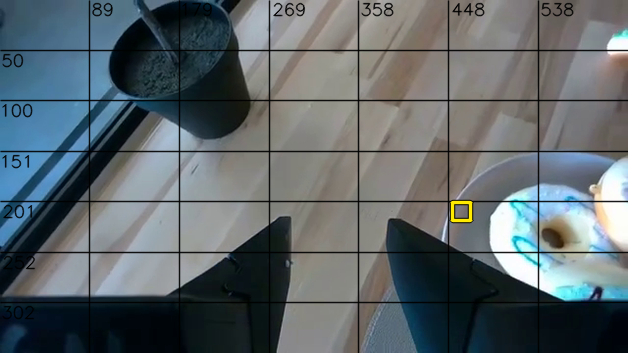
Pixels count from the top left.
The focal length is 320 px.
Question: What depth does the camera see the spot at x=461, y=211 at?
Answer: I'd say 274 mm.

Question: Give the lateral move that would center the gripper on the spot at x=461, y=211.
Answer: It comes to 115 mm to the right.

